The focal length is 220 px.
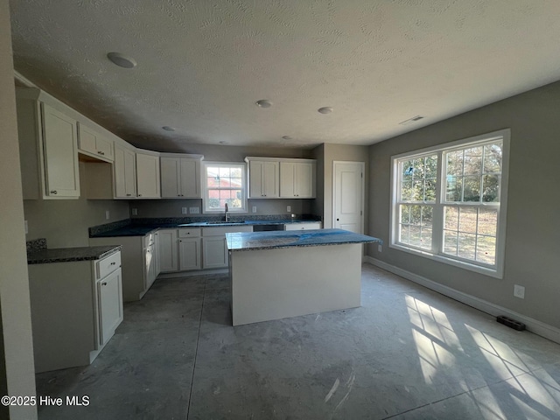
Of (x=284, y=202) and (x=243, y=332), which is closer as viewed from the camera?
(x=243, y=332)

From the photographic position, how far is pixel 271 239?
8.61 feet

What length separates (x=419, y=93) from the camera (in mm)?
2268

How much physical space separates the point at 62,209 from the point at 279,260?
2387mm

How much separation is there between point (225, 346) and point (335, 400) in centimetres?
104

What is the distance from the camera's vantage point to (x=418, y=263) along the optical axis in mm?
3539

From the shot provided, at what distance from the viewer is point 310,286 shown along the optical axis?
2635mm

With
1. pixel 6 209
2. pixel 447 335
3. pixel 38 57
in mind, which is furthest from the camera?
pixel 447 335

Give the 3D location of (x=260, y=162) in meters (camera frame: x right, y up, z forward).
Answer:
(-0.39, 0.96, 4.48)

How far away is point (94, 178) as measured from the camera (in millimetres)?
2896

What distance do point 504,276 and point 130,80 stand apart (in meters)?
4.33

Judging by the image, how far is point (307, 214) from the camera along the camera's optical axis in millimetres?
5062

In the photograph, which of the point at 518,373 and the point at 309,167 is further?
the point at 309,167

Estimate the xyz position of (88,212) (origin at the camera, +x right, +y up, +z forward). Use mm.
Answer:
(-2452, -28, 2863)

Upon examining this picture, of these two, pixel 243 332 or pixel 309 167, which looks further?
pixel 309 167

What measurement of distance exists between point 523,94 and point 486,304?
233cm

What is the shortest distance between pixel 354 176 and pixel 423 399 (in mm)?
3673

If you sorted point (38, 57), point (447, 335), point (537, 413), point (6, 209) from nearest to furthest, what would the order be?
point (6, 209) < point (537, 413) < point (38, 57) < point (447, 335)

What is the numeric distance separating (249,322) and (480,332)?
2.37m

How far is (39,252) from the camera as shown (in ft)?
6.49

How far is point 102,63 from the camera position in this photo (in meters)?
1.75

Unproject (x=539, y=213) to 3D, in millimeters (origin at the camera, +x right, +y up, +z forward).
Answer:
(2562, -30, 2205)

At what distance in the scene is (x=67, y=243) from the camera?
2.44 meters
